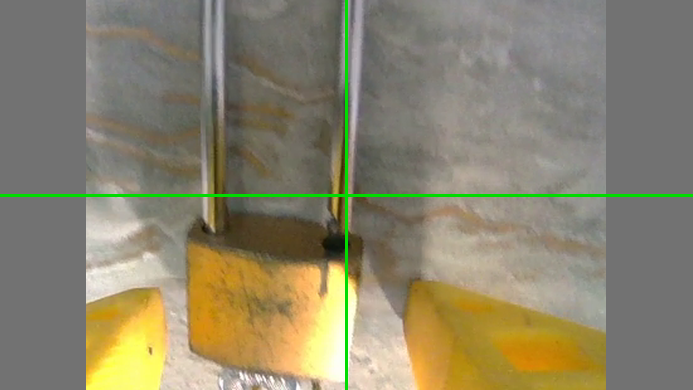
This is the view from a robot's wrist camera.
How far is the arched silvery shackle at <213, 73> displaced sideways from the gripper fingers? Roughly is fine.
left: 12 millimeters

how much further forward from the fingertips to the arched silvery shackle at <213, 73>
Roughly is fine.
8 millimeters

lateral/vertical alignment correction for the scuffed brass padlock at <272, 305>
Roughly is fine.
left: 3 millimeters, up: 10 millimeters

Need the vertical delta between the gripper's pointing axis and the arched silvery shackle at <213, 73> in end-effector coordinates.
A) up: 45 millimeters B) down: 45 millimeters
A)

